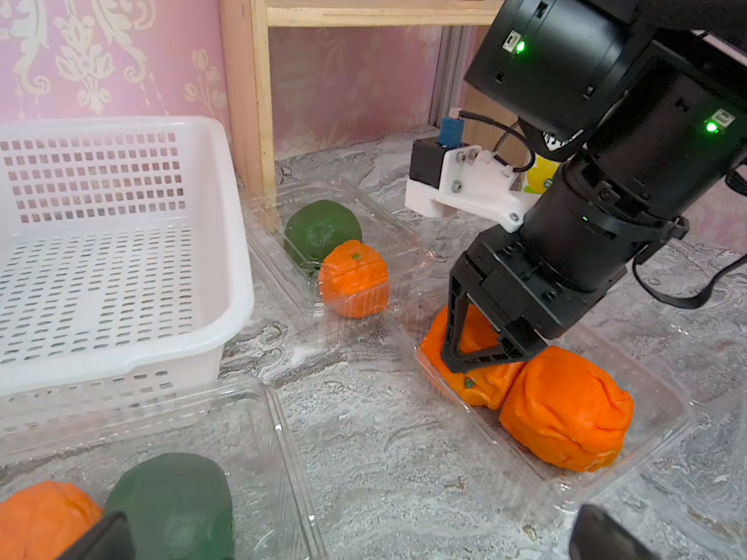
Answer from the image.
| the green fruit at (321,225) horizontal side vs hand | left |
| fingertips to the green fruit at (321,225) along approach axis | 0.329 metres |
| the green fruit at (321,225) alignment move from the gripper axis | left 0.030 metres and down 0.062 metres |
